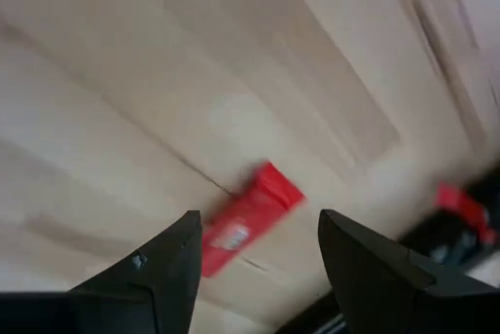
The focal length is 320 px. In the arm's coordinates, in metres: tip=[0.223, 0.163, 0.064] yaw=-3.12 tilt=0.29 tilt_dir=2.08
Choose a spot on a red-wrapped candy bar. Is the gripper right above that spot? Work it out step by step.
Red-wrapped candy bar: pixel (249, 219)
Going straight down, the gripper lands at: (240, 129)
Error right in the image ≈ 0.004 m
Error up in the image ≈ -0.052 m
Image right, in the arm's axes = (cos(yaw), sin(yaw)) = (cos(-3.12), sin(-3.12)) = (-1.000, -0.022)
Image up, in the arm's axes = (-sin(yaw), cos(yaw)) = (0.022, -1.000)
Move = error right × image right + error up × image up = 0.004 × (-1.000, -0.022) + (-0.052) × (0.022, -1.000) = (-0.005, 0.052) m
Goal = tip + move = (0.223, 0.163) + (-0.005, 0.052) = (0.218, 0.215) m
Length of the move = √((-0.005)² + 0.052²) = 0.052 m
Lined up (within 0.02 m)? 0.052 ≥ 0.02, so no
